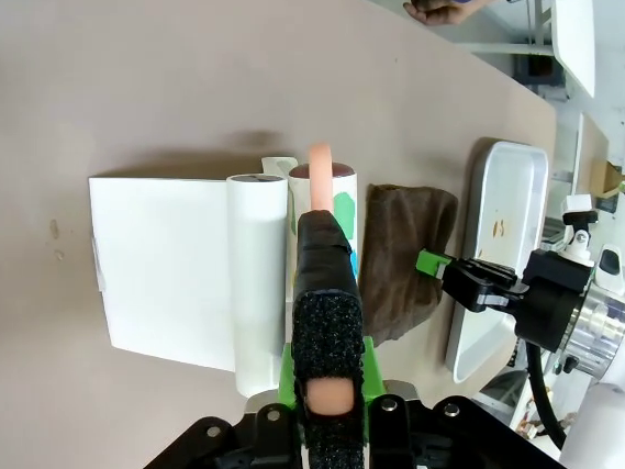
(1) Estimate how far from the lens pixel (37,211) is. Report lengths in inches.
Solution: 6.9 in.
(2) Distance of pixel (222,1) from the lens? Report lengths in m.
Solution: 0.216 m.
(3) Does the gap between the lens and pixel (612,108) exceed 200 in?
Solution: No.
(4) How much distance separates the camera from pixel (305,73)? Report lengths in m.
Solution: 0.273 m.
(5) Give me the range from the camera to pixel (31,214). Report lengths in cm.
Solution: 17.2 cm.
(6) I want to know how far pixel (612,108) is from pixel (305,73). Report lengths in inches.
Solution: 164.8 in.
